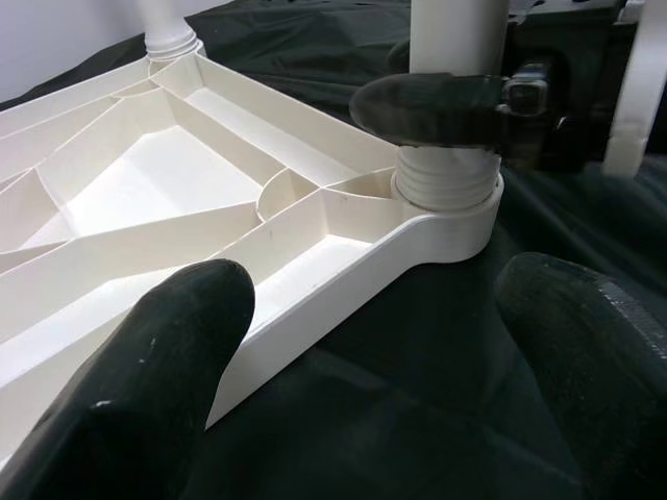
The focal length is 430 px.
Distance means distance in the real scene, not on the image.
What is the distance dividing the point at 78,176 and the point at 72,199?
16 millimetres

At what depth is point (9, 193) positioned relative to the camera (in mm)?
224

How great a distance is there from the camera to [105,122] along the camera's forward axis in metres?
0.280

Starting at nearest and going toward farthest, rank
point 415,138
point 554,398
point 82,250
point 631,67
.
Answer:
point 554,398 → point 631,67 → point 415,138 → point 82,250

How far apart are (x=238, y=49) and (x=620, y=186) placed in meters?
0.340

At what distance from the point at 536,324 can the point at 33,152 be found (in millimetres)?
313

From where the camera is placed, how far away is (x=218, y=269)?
8.7 cm

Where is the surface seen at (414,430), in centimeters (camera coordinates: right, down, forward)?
(2.7, 6.3, 14.7)

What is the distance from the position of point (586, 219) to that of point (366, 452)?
0.153m

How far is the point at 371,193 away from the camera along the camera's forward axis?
0.691 feet

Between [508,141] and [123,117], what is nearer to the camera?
[508,141]

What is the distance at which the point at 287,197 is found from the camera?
0.713ft

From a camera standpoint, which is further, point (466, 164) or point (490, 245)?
point (490, 245)

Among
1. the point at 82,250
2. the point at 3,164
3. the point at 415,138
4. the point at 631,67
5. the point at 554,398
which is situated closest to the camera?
the point at 554,398

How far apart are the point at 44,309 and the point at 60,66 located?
32.4 cm

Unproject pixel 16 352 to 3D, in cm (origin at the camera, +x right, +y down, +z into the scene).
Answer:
(-13.3, 4.3, 17.5)

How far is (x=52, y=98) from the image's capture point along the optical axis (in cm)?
27.9

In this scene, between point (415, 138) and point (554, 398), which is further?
point (415, 138)

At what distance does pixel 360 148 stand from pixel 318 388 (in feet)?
0.403

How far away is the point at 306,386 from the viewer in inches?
6.41

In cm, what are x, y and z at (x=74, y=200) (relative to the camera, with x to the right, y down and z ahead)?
(-16.1, -3.0, 26.0)

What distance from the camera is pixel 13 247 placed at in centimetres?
22.5

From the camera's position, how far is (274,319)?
0.473ft
